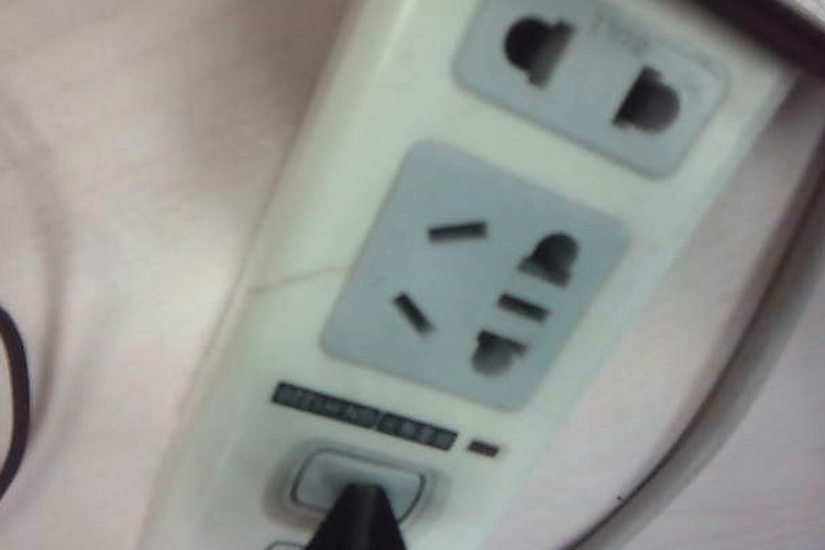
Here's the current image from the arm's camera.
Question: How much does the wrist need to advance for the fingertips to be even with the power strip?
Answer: About 0.012m.

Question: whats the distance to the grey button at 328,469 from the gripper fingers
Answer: Estimated at 0.007m.

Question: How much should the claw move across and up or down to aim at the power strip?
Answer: About 0.022m right and 0.055m up.

